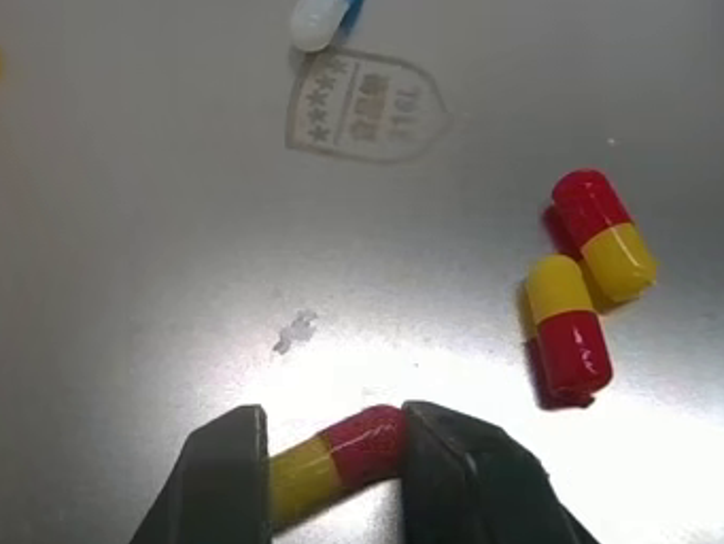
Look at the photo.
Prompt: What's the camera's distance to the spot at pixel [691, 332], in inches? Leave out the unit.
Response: 4.6

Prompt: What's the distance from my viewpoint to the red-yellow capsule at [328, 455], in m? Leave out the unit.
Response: 0.098

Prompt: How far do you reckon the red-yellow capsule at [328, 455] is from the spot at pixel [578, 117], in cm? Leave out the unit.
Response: 6.6

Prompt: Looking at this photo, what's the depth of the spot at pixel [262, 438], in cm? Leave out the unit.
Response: 9.0

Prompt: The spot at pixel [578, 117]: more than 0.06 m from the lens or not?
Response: Yes

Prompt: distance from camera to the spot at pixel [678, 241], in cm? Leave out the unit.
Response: 12.3

